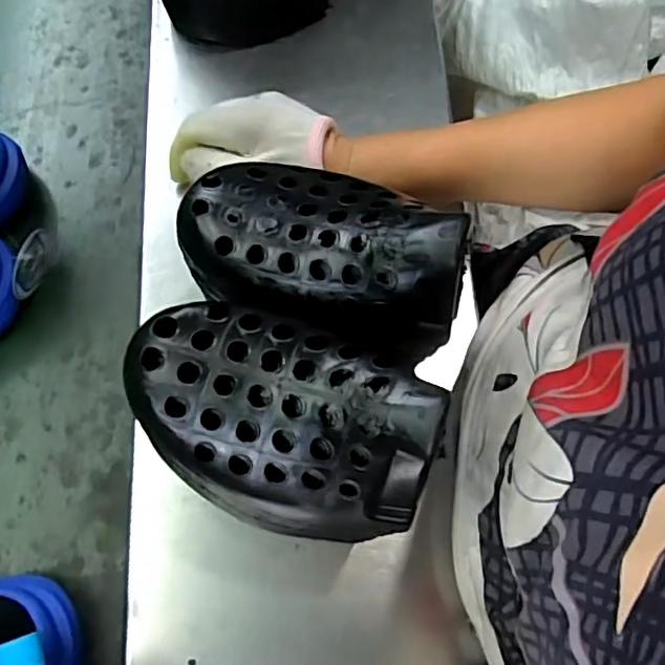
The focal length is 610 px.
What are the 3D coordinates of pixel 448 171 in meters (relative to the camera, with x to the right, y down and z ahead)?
(0.075, -0.105, 0.394)

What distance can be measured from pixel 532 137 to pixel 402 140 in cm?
8.2

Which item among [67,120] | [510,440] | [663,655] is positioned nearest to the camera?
[663,655]

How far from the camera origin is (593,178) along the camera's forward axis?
1.208ft

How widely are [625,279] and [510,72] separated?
0.454 metres

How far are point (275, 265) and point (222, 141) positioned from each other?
0.162 meters

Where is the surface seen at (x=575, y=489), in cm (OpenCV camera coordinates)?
(9.2, 5.9, 23.0)

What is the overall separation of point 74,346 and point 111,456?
83 millimetres

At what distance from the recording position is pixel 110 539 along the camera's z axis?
15.19 inches

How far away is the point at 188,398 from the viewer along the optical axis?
262 millimetres

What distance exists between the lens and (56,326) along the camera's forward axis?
0.424 meters

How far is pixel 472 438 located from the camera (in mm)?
371

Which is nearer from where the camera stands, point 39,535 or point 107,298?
point 39,535

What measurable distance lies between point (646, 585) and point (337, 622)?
0.742 feet

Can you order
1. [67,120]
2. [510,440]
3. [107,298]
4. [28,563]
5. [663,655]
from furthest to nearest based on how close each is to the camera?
[67,120], [107,298], [28,563], [510,440], [663,655]

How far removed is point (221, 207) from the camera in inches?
11.50

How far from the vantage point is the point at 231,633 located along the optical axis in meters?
0.358

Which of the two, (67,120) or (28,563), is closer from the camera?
(28,563)

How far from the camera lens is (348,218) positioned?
28.9cm

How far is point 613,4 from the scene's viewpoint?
56.9 cm

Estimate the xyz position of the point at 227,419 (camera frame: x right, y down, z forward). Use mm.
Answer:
(-46, 37, 263)

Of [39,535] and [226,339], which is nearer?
[226,339]

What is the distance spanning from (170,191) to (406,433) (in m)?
0.296
